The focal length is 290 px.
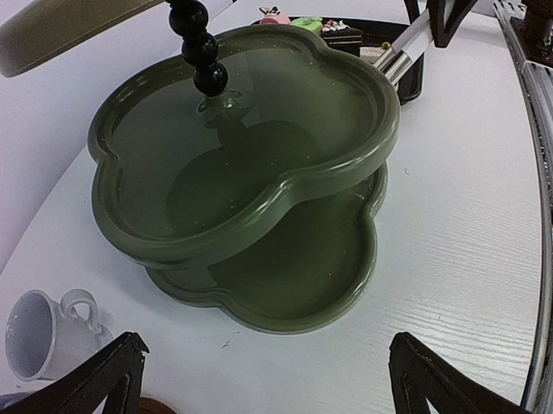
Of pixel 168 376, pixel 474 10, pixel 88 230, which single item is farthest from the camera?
pixel 474 10

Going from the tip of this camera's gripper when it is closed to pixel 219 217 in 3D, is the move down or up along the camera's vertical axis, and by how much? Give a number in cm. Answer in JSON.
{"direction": "up", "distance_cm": 4.4}

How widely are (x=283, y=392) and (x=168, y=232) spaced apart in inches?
6.57

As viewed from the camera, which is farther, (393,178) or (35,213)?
(35,213)

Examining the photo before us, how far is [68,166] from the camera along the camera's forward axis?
1.577 ft

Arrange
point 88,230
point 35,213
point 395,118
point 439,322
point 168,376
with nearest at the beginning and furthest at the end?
1. point 395,118
2. point 439,322
3. point 168,376
4. point 88,230
5. point 35,213

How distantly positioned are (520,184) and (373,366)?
26.0 centimetres

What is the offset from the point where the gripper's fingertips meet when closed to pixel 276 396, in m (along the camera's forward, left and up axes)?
(0.116, -0.007, -0.109)

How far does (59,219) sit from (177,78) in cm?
32.0

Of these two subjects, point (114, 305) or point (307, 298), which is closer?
point (307, 298)

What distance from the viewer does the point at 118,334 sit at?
0.27 meters

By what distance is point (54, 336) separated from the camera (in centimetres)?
17.7

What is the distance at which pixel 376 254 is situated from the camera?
24.8 centimetres

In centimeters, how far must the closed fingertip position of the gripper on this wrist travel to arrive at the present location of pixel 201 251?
6.2

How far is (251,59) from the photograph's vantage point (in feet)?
0.80

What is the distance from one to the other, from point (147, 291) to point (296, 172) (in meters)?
0.23

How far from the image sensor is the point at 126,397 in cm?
7.6

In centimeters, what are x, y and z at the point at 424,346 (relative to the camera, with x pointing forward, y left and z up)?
(7.9, -5.1, -4.7)

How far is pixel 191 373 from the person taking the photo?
0.766 ft

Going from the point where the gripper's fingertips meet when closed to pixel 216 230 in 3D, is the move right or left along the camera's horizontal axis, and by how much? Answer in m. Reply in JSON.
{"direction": "left", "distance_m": 0.024}

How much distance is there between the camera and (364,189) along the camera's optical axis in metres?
0.29

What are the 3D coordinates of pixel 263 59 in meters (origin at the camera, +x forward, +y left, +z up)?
(0.238, 0.005, 0.125)

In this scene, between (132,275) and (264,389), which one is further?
(132,275)

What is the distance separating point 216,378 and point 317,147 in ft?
0.69

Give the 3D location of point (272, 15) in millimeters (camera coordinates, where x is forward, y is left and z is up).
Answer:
(486, -8, 356)

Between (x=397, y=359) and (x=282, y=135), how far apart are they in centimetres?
13.8

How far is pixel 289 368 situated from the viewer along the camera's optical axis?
220mm
